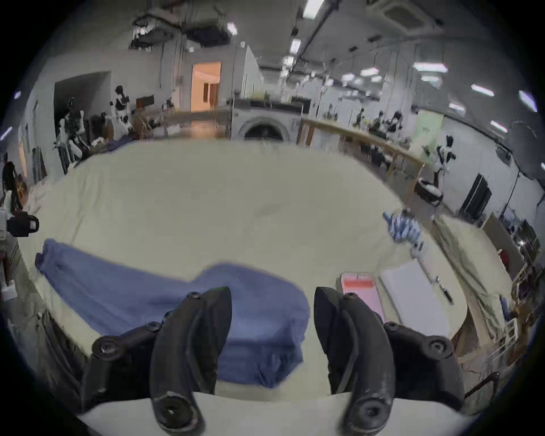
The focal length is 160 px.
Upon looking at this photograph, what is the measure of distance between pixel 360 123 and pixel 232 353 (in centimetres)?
704.0

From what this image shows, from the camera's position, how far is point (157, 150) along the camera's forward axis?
0.680m

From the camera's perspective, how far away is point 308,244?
0.320 m

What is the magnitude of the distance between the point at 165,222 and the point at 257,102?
1242 millimetres

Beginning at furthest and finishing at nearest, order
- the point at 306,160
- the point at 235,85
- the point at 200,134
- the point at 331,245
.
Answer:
the point at 235,85 > the point at 200,134 > the point at 306,160 > the point at 331,245

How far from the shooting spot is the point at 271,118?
1.183m

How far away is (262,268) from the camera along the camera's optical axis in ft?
0.865

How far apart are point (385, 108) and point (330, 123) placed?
555.3cm

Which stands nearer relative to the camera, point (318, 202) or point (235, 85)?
point (318, 202)

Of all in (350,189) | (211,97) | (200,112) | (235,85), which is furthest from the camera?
(211,97)

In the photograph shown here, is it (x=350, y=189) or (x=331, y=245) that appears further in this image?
(x=350, y=189)

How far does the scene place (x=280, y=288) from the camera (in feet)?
0.772

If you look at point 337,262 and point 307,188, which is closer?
point 337,262

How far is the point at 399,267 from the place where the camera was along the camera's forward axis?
28.9 centimetres

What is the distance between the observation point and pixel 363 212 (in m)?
0.452

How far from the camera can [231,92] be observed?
457.9 centimetres

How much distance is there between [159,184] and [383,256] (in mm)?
652

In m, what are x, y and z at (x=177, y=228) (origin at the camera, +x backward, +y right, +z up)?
(-0.300, -0.198, -0.022)

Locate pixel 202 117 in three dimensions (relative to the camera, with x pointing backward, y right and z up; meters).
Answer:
(-1.239, -0.655, 0.949)

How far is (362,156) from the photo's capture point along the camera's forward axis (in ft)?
12.563

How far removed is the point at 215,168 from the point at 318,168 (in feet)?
1.399

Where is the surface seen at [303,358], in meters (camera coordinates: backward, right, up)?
(-0.157, 0.041, -0.186)

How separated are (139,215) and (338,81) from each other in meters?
8.035
